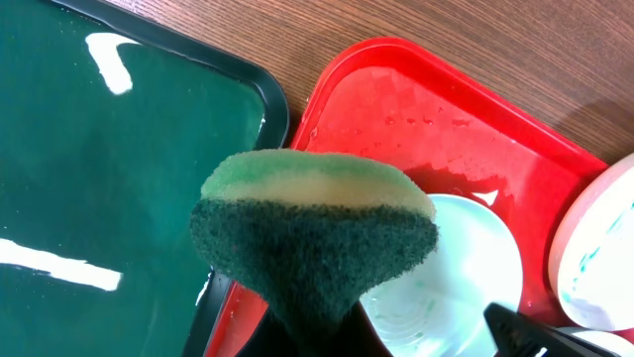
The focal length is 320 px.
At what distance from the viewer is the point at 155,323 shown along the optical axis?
206 millimetres

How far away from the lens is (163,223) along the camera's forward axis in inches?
7.59

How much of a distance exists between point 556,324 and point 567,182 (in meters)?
0.143

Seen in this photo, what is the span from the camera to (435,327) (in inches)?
10.18

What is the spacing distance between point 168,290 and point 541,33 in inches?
12.24

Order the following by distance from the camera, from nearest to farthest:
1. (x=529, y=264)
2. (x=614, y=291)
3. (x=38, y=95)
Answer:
(x=38, y=95), (x=529, y=264), (x=614, y=291)

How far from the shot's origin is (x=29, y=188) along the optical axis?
172 mm

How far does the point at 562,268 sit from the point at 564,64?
0.531 ft

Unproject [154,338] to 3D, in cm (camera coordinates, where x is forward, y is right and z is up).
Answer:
(20.8, -10.7, -10.4)

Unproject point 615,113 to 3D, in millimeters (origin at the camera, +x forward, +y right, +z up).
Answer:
(263, 246, 55)

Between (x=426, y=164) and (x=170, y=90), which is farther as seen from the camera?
(x=426, y=164)

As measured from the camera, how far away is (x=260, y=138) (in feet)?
0.637

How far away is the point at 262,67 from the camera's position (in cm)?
18.4

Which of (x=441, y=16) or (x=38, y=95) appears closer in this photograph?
(x=38, y=95)

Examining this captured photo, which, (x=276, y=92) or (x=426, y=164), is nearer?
(x=276, y=92)

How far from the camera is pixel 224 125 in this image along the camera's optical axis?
0.616ft

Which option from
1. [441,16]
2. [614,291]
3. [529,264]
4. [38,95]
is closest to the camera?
[38,95]

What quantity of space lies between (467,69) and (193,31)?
17.8 cm

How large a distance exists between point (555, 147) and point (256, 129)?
22.2cm

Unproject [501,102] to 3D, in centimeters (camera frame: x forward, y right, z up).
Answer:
(21.6, 12.4, 5.2)

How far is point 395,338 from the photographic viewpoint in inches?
9.85

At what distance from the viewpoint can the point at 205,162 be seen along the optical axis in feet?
0.625

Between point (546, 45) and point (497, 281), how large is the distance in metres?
0.181
